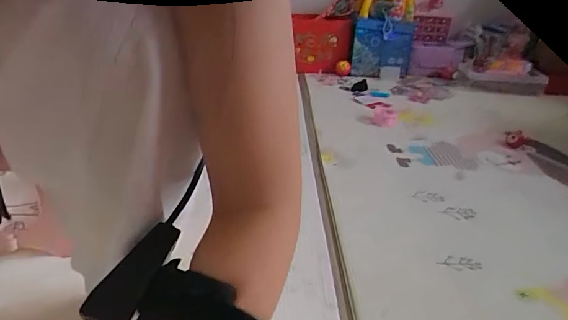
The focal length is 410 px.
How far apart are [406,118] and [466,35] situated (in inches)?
25.95

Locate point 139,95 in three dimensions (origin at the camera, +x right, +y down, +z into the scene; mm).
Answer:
(-79, -36, 225)

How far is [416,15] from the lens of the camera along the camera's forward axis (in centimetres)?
186.8

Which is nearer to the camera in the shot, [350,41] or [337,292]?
[337,292]

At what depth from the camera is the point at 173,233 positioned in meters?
0.28

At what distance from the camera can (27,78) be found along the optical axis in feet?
0.72

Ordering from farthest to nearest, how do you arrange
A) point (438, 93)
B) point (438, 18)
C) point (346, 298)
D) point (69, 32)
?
point (438, 18) > point (438, 93) > point (346, 298) > point (69, 32)

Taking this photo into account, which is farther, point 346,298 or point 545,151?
point 545,151

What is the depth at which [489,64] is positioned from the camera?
163.5 cm

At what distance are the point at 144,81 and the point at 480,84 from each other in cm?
171.5

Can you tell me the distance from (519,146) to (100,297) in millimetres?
1212

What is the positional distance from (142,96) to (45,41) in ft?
0.18

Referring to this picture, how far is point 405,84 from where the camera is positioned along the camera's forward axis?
167.2cm

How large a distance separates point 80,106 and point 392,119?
1.11 meters

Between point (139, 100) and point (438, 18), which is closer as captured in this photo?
point (139, 100)

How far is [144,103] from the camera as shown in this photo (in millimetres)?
227

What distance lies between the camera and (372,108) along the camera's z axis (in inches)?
53.14

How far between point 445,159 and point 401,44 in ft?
2.40

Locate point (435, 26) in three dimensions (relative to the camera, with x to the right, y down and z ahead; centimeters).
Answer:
(65.8, -57.7, 177.6)

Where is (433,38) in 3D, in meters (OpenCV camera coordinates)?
(0.637, -0.517, 1.748)

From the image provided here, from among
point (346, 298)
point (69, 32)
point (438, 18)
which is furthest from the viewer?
point (438, 18)

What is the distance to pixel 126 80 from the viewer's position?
220 mm

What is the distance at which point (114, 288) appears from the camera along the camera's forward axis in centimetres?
24.7
